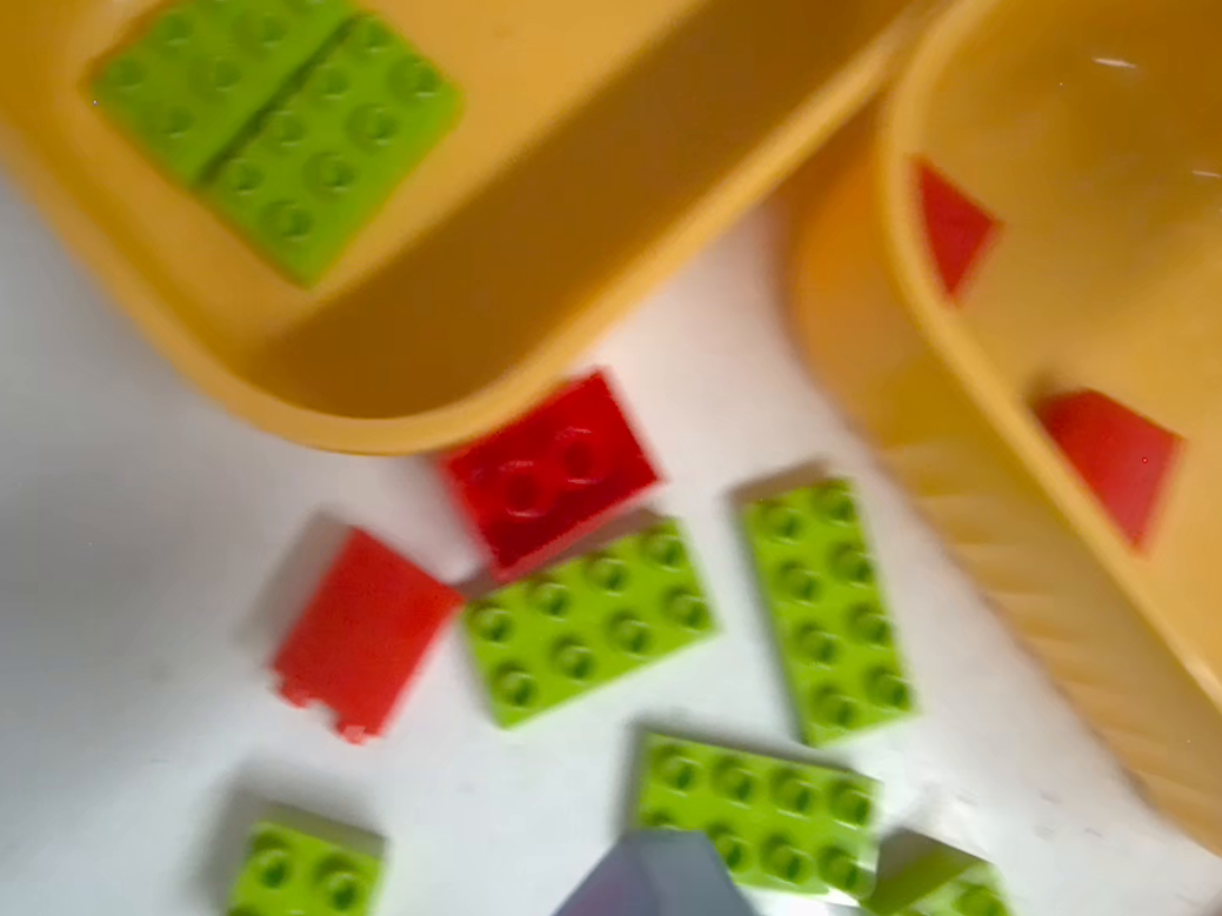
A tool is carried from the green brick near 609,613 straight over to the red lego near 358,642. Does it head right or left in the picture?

left

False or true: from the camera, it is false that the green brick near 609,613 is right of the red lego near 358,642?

false

